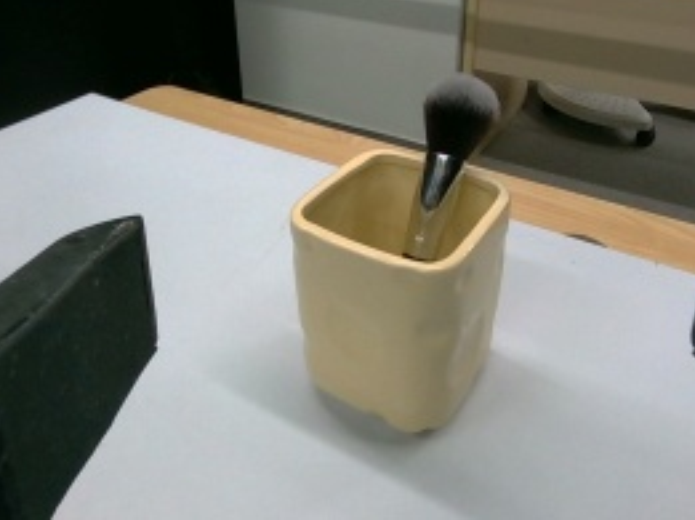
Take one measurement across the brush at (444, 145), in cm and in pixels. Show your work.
True size ≈ 7.6 cm
Opposite edges: (407, 230), (474, 79)
Apparent size = √((474 - 407)² + (230 - 79)²) = 165 px
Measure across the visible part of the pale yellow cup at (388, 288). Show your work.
True size ≈ 12.5 cm
Opposite edges: (368, 408), (412, 156)
Apparent size = √((412 - 368)² + (408 - 156)²) = 256 px
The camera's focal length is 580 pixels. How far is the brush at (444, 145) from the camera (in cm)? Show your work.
Distance from the camera = focal length · true size / apparent size = 580 · 7.6 / 165 = 26.7 cm
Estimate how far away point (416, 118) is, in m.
1.703
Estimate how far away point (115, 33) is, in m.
1.575
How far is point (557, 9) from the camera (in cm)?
137.6
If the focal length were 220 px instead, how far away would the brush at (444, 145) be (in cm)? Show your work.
Distance from the camera = focal length · true size / apparent size = 220 · 7.6 / 165 = 10.1 cm
